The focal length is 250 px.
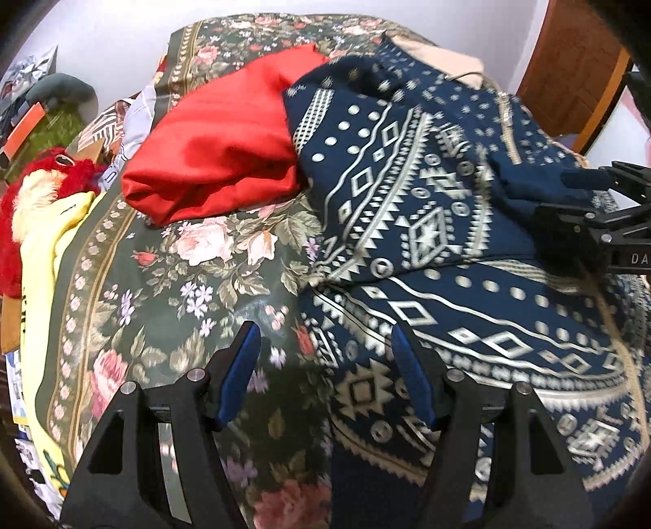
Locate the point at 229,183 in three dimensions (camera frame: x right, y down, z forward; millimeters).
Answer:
(-84, -68, 199)

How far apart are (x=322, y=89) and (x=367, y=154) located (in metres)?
0.074

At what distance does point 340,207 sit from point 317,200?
2.3 centimetres

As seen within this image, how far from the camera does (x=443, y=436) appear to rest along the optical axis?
50 millimetres

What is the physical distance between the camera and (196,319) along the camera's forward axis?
0.465ft

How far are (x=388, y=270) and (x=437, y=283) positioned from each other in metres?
0.031

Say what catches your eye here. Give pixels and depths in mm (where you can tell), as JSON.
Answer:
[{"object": "fuzzy red plush toy", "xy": [45, 183]}, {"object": "yellow cloth", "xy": [45, 285]}, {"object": "brown wooden door", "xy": [570, 69]}, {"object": "smooth red garment", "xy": [220, 151], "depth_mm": 175}, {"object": "floral bedspread", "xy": [171, 293], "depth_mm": 151}]

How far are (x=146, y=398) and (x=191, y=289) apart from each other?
4.15 inches

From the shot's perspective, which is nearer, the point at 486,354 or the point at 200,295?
the point at 486,354

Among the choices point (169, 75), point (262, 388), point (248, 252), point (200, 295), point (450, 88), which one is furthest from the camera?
point (169, 75)

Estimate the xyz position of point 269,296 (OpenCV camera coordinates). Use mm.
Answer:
(-36, 22, 157)

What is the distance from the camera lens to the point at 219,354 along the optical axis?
0.087m

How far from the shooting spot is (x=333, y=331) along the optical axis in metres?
0.156

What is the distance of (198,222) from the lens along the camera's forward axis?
0.202m

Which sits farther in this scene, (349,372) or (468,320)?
(349,372)

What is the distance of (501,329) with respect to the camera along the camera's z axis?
107mm

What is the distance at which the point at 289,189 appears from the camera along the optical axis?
0.207 meters

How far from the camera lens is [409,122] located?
7.15 inches
